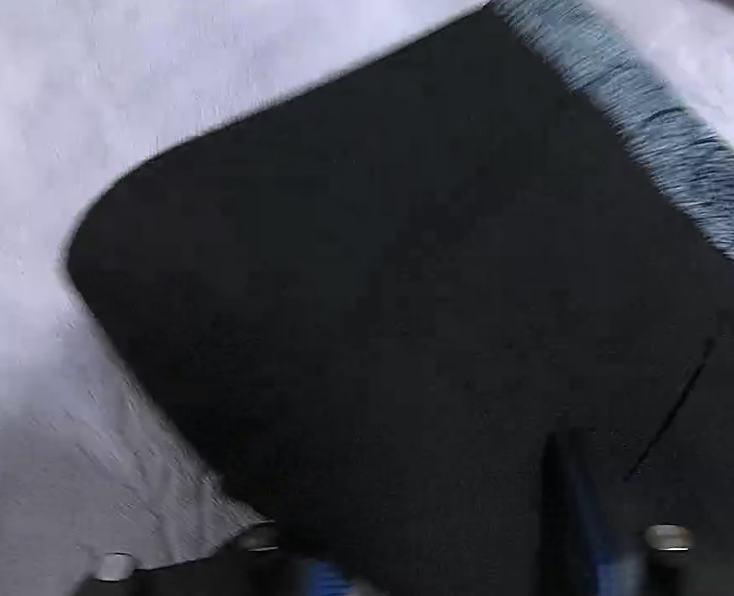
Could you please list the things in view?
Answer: Black fabric with bluish-grey trim, pale cloth, gripper parts
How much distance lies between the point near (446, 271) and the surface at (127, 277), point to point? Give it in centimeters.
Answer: About 7.1 cm
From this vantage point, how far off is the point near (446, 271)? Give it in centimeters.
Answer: About 11.5 cm
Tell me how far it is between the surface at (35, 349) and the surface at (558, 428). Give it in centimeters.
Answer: About 12.1 cm
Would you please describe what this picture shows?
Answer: A piece of dark fabric with a rounded corner and a bluish-grey strip along one edge lies on a pale, wrinkled cloth-like surface, with parts of a gripper at the bottom.
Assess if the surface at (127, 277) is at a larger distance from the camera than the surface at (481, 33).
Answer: Nope
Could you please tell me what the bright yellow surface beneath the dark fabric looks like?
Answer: The surface beneath the dark fabric isn't bright yellow; it is a pale whitish-lavender and looks slightly wrinkled.
